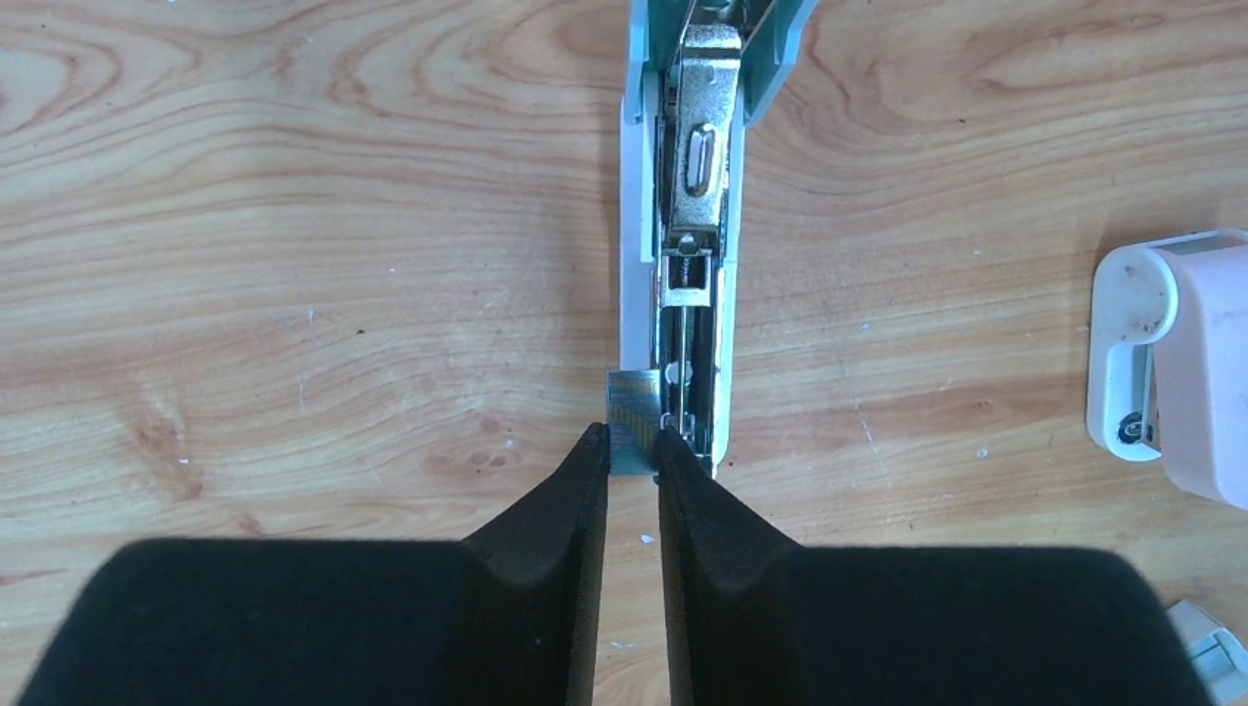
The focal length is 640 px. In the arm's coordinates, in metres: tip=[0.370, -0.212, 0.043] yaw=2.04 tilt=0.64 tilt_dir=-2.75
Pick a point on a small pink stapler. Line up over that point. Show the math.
Small pink stapler: at (1167, 353)
Going straight down, the gripper lands at: (627, 399)
Gap right in the picture ≈ 0.133 m
Gap up in the picture ≈ 0.020 m
Picture right, in the arm's axes = (cos(yaw), sin(yaw)) = (cos(2.04), sin(2.04)) = (-0.452, 0.892)
Picture up, in the arm's axes = (-sin(yaw), cos(yaw)) = (-0.892, -0.452)
Move = gap right · picture right + gap up · picture up = 0.133 · (-0.452, 0.892) + 0.020 · (-0.892, -0.452) = (-0.078, 0.110) m
Target = tip + move = (0.370, -0.212) + (-0.078, 0.110) = (0.292, -0.102) m
Distance to move = √((-0.078)² + 0.110²) = 0.135 m
Lined up already (within 0.02 m)? 0.135 ≥ 0.02, so no
